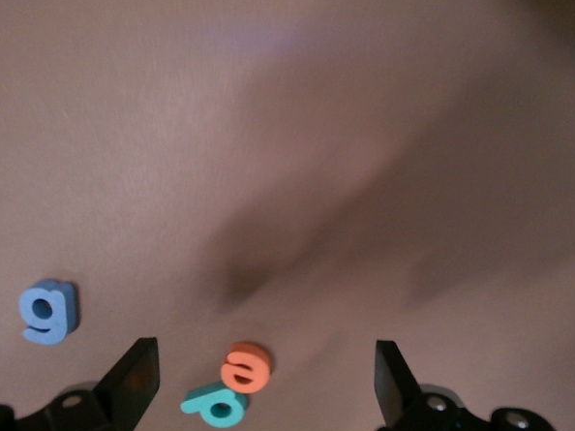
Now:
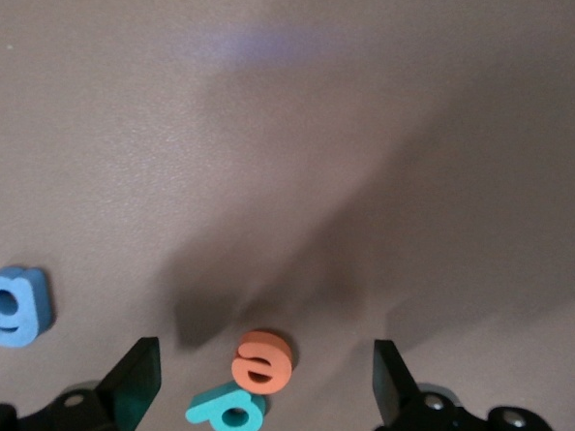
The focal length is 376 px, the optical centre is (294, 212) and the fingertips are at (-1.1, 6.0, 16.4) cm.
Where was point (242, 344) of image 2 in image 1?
[230, 352]
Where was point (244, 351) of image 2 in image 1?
[232, 358]
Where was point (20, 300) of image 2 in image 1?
[54, 308]
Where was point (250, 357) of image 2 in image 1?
[236, 364]
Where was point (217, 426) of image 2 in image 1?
[205, 417]
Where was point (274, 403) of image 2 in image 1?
[254, 399]
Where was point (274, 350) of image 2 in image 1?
[256, 359]
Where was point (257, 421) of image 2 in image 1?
[238, 414]
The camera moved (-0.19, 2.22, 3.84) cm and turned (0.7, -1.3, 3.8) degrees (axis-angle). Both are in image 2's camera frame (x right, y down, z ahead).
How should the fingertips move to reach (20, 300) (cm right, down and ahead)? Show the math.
Same point in image 1: (54, 308)
Lens distortion: small
Without the rotation = (54, 308) rotated by (-0.7, 1.3, -3.8) degrees = (72, 327)
Parallax in x = 72 − 20 = 52 px
Pixels from centre = 72 − 294 = -222 px
Depth = (focal length × move right − pixels from centre × move ahead) ÷ parallax = (376 × (-0.19) − (-222) × 3.84) ÷ 52 = (-71.44 − (-852.48)) ÷ 52 = 781.04 ÷ 52 = 15.0 cm
Right of the camera ≈ -11.1 cm
Down from the camera ≈ 3.6 cm
Offset = (right, down, depth) − fingertips = (-11.1, 3.6, 15.0) − (-1.1, 6.0, 16.4) = (-10.0, -2.4, -1.4) cm
Would the fingertips close on that exact spot? no
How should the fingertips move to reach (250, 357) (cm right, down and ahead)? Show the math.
Same point in image 1: (236, 364)
Lens distortion: small
Without the rotation = (236, 364) rotated by (-0.7, 1.3, -3.8) degrees = (255, 372)
Parallax in y = 372 − 357 = 15 px
Pixels from centre = 372 − 212 = 160 px
Depth = (focal length × move down − pixels from centre × move ahead) ÷ parallax = (376 × 2.22 − 160 × 3.84) ÷ 15 = (834.72 − 614.4) ÷ 15 = 220.32 ÷ 15 = 14.7 cm
Right of the camera = (x − centre x) × depth ÷ focal length = (250 − 294) × 14.7 ÷ 376 = -1.7 cm
Down from the camera = (y − centre y) × depth ÷ focal length = (357 − 212) × 14.7 ÷ 376 = 5.7 cm
Offset = (right, down, depth) − fingertips = (-1.7, 5.7, 14.7) − (-1.1, 6.0, 16.4) = (-0.6, -0.3, -1.7) cm
Would the fingertips close on that exact spot? yes
